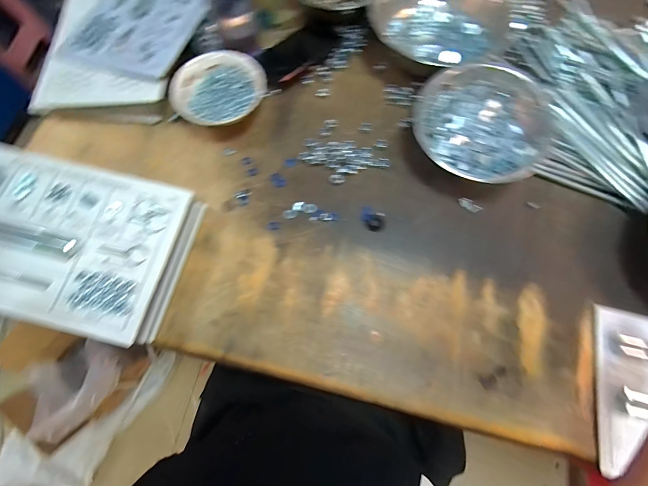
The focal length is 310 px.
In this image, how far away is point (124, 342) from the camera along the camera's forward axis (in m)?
0.397

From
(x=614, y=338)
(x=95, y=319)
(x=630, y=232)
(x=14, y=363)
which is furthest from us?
(x=14, y=363)

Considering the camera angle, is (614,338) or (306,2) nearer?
(614,338)

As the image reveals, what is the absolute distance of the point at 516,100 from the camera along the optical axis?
0.526 meters

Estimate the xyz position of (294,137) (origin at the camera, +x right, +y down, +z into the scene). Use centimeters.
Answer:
(-5.3, -18.9, 54.8)

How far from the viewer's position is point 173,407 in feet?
3.501

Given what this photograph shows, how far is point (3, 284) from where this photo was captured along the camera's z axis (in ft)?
1.362

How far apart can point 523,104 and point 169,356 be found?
116.2cm

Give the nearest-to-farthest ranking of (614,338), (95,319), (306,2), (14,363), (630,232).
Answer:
(95,319) < (614,338) < (630,232) < (306,2) < (14,363)

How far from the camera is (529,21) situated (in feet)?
2.061

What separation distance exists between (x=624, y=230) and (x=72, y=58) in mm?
1010

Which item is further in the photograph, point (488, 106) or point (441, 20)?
point (441, 20)

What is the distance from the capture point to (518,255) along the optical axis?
503 mm

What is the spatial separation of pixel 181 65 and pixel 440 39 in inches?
19.54

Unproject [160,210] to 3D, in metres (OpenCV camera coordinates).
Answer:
(-0.244, -0.048, 0.457)

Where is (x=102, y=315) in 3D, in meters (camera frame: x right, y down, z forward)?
(-0.291, 0.096, 0.403)

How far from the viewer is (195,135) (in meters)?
0.558

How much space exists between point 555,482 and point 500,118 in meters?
1.198

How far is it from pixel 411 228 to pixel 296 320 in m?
0.236

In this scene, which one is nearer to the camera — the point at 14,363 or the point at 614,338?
the point at 614,338

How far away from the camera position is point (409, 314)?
0.466 m

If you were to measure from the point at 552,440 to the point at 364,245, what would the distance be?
373 mm

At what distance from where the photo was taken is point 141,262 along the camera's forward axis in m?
0.431
